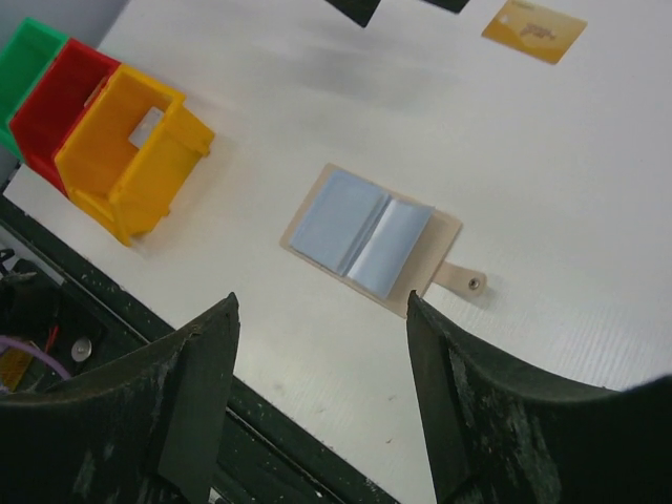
gripper has to go right for the gold card at (536, 30)?
Answer: yes
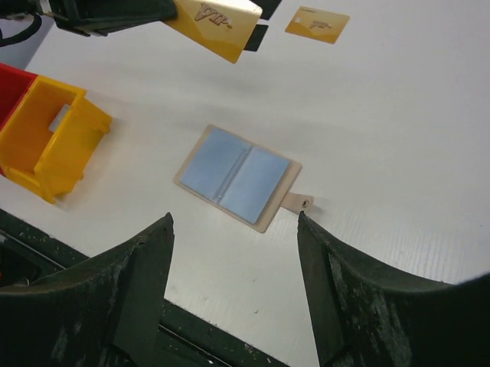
gripper has to go right for the gold card at (324, 26)?
Answer: yes
